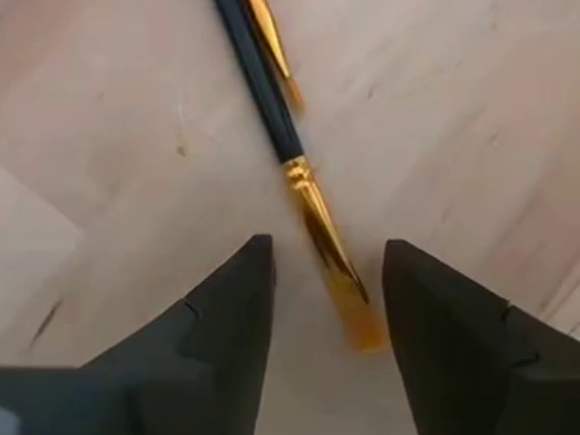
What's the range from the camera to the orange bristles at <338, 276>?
10.7 cm

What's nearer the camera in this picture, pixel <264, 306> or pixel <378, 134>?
Pixel <264, 306>

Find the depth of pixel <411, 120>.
11.1 cm

